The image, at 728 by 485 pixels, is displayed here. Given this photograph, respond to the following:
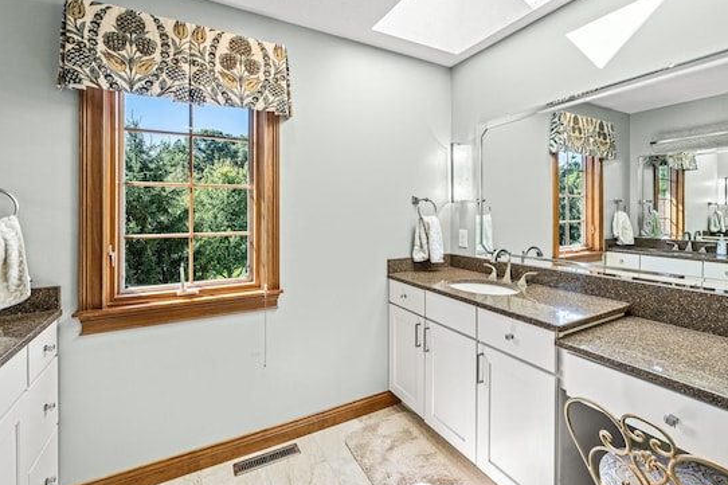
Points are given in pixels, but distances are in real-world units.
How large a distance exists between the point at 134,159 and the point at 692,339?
2.50 meters

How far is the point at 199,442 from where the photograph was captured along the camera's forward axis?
6.19 feet

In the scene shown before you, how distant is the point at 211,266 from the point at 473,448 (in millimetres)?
1621

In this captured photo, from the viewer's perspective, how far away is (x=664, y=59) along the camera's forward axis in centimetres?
147

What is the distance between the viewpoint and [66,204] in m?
1.55

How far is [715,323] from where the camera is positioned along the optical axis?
1.38 metres

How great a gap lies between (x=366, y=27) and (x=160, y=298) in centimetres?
185

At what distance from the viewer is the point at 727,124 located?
135 cm

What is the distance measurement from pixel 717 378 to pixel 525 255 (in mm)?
1176

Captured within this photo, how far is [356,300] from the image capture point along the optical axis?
2.29 m

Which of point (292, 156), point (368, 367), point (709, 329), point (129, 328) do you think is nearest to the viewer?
point (709, 329)

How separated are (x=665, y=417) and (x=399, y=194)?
5.60ft

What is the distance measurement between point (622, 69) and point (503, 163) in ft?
2.56

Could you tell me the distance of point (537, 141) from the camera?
2.03 m

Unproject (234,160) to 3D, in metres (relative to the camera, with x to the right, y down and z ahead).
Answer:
(-0.72, -0.46, 1.95)

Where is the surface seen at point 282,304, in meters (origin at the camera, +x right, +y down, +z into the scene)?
(-0.47, 0.35, 2.05)

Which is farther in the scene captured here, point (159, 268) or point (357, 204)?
point (357, 204)

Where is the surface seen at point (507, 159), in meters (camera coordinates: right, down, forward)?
(0.91, -0.54, 2.24)

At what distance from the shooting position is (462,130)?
2.52 metres

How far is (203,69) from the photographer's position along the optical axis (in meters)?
1.67

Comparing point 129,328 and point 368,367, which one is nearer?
point 129,328

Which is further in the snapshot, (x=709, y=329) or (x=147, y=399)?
(x=147, y=399)

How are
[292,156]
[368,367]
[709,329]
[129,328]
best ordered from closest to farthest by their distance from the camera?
[709,329] < [129,328] < [292,156] < [368,367]
